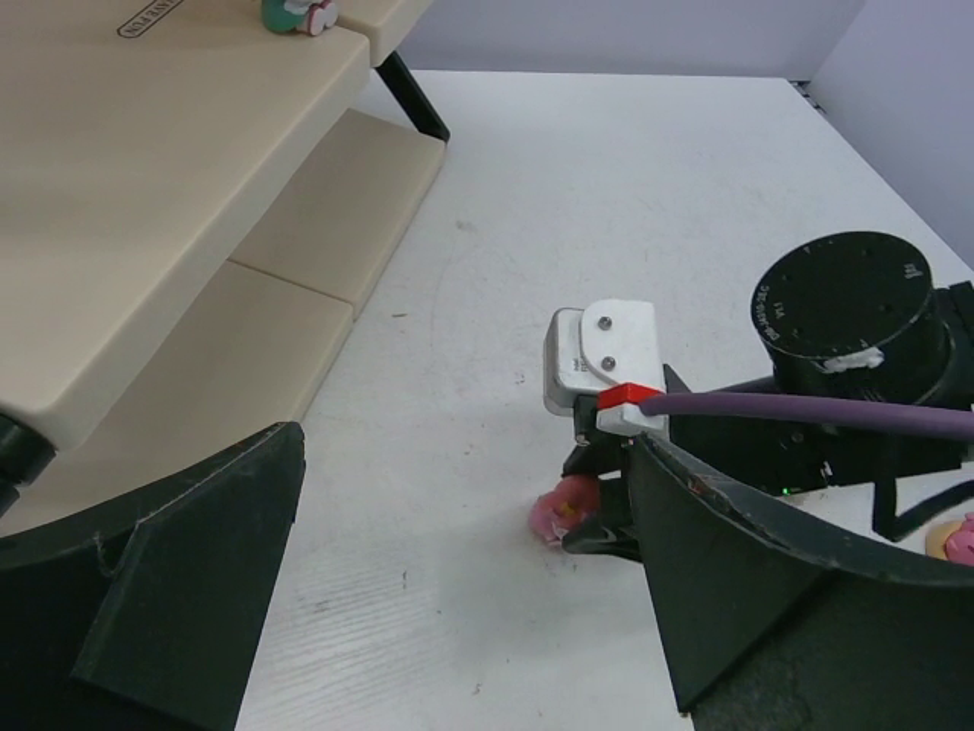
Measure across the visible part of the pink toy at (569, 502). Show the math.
Actual size: about 5.5 cm
Endpoints: (535, 533), (596, 478)
Size in pixels = sqrt((596 - 535)^2 + (533 - 478)^2) = 82 px
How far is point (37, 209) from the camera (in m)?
0.192
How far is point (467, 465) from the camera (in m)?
0.428
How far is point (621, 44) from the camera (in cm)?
79.0
